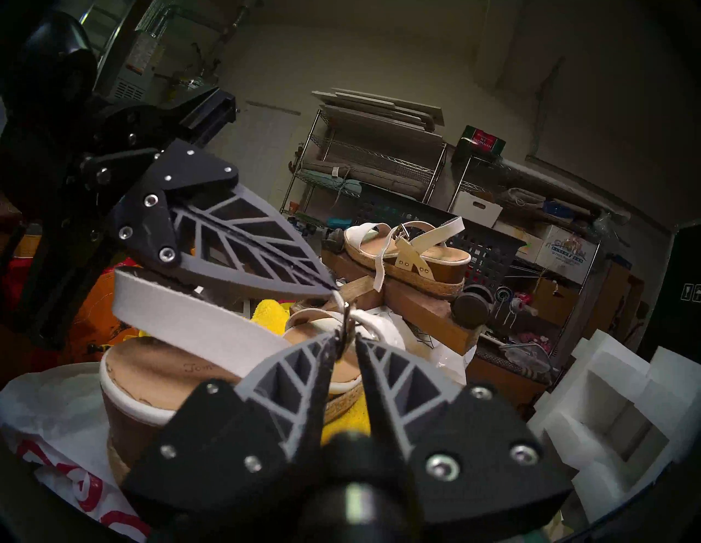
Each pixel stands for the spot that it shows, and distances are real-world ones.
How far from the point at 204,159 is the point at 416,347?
371mm

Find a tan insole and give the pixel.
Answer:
(152, 375)

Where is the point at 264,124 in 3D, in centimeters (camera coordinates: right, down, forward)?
(-98.4, -168.0, 304.1)

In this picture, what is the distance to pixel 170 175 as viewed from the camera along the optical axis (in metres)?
0.097

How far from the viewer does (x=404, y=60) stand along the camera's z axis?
247.5 centimetres

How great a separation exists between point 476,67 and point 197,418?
3060 millimetres

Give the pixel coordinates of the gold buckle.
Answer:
(346,333)

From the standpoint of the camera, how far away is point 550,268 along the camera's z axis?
1826 millimetres

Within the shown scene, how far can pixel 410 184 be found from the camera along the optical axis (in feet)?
7.293

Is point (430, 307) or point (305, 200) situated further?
point (305, 200)

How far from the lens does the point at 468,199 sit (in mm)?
1973

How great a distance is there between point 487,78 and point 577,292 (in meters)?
2.061

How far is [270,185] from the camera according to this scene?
119.55 inches

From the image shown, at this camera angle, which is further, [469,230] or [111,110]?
[469,230]

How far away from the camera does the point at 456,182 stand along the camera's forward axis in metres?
2.324

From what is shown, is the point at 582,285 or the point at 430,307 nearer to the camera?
the point at 430,307

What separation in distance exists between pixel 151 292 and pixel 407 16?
3.328m

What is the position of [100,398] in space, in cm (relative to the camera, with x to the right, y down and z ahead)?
(-14.8, 8.1, 12.7)

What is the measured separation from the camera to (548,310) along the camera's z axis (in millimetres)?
1796
